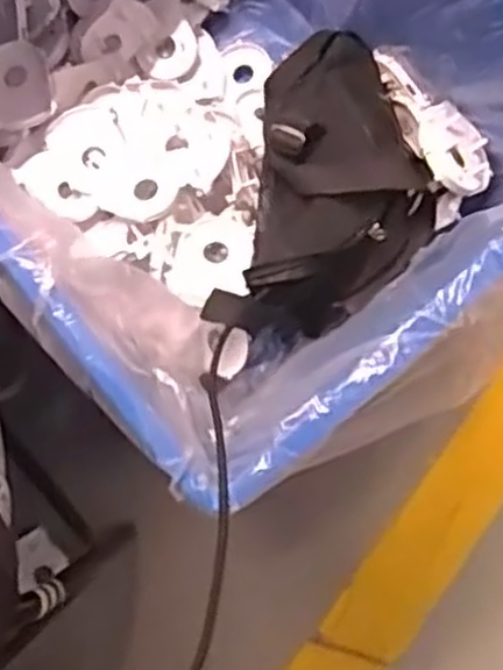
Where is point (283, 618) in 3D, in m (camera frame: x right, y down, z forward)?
(0.035, 0.319, 1.039)

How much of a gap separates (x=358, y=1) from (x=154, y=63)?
21.1 centimetres

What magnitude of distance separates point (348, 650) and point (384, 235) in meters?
0.590

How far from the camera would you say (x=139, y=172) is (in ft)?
2.393

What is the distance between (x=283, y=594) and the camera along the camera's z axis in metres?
1.043

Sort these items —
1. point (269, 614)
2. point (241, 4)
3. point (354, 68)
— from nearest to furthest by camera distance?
point (354, 68) < point (241, 4) < point (269, 614)

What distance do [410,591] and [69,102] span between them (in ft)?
2.306

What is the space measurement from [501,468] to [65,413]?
543 millimetres

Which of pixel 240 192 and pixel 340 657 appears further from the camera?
pixel 340 657

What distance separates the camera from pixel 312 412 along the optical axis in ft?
1.745

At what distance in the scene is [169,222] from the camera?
0.701 meters

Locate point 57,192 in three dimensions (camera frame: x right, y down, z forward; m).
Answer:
(-0.181, -0.132, 0.739)

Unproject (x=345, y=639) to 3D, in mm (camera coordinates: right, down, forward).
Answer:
(108, 348, 1063)

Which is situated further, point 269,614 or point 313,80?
point 269,614

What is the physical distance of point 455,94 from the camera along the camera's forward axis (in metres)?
0.700

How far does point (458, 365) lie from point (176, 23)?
0.436m

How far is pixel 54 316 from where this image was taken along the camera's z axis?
0.517m

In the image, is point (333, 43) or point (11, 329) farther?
point (11, 329)

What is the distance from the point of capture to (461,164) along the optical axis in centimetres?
69.6

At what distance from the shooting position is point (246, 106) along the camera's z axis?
77.8 cm

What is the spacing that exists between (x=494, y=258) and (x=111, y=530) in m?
0.671

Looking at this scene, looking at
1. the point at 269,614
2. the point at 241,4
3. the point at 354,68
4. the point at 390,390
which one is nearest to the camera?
the point at 390,390

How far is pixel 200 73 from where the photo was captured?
2.667ft
